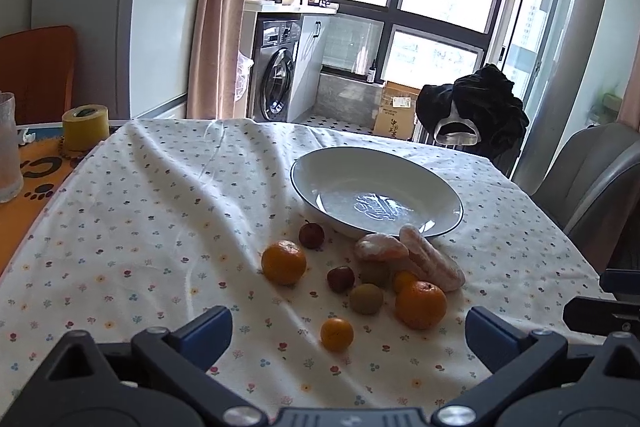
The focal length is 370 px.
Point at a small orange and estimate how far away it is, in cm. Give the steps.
Position in the image: (284, 263)
Opposite edges: (261, 262), (306, 262)
Apparent size = 306 - 261 = 45 px
Physical size ~ 3.8 cm
Distance = focal length * physical size / apparent size = 370 * 3.8 / 45 = 31.2 cm
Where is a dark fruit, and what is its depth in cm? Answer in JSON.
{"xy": [341, 277], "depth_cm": 31.7}
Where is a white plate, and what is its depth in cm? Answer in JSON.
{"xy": [366, 190], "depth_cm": 47.9}
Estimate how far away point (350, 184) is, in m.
0.48
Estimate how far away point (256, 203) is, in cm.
41.7
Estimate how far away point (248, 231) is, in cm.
36.8
